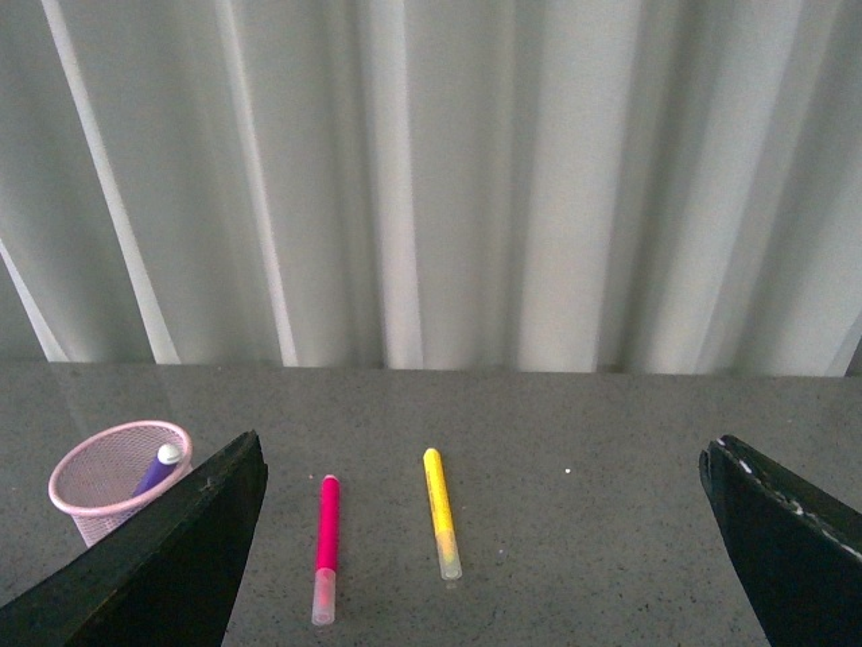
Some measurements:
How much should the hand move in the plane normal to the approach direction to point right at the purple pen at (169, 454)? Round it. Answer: Just 0.19 m left and 0.19 m down.
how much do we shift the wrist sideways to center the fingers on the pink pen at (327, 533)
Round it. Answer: 0.09 m left.
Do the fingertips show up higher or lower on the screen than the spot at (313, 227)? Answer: In the camera image, the fingertips appear lower than the spot at (313, 227).
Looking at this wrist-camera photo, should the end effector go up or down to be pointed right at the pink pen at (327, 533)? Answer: Camera frame says down.
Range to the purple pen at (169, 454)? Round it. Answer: 0.37 m.
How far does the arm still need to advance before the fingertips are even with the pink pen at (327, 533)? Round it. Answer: Roughly 0.21 m ahead of the tips.
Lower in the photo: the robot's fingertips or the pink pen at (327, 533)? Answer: The pink pen at (327, 533) is lower in the photo.
